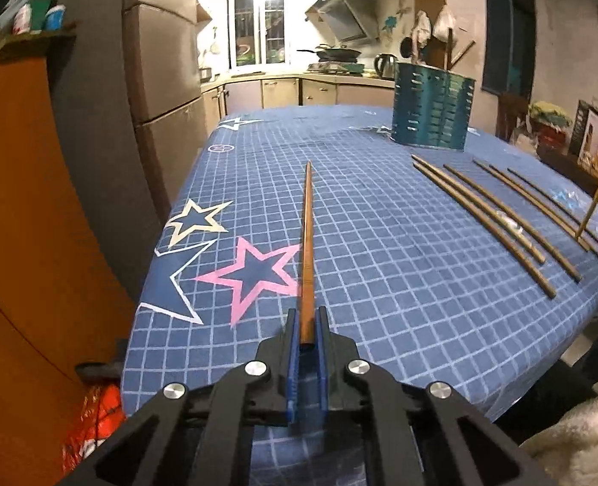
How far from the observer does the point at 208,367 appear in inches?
4.27

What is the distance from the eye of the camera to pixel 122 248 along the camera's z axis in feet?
2.428

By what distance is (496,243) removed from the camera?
0.575 ft

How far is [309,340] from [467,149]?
1.564 ft

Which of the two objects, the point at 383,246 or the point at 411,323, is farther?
the point at 383,246

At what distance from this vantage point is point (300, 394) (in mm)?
99

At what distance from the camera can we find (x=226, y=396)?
0.061 meters

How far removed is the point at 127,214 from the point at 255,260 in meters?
0.724

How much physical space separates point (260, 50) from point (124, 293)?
130.80 inches

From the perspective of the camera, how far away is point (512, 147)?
494 mm

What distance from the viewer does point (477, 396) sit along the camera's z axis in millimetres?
85

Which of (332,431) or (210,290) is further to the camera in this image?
(210,290)

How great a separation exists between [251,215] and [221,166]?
0.440ft

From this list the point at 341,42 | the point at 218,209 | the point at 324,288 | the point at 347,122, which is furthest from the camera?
the point at 341,42

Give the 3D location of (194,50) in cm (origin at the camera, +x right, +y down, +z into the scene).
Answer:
(-42.9, -78.7, 79.0)

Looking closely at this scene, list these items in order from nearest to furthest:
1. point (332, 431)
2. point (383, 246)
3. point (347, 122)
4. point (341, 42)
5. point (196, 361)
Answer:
point (332, 431) < point (196, 361) < point (383, 246) < point (347, 122) < point (341, 42)

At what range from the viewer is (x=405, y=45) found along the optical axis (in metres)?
1.139

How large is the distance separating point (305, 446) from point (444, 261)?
0.471ft

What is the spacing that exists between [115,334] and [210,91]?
1.555 m

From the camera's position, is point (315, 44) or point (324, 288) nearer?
point (324, 288)

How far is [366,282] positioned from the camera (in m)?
0.150

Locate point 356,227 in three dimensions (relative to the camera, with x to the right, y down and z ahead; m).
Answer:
(0.043, -0.012, 0.195)

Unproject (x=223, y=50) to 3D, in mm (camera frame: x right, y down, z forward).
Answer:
(-962, -2413, 2525)
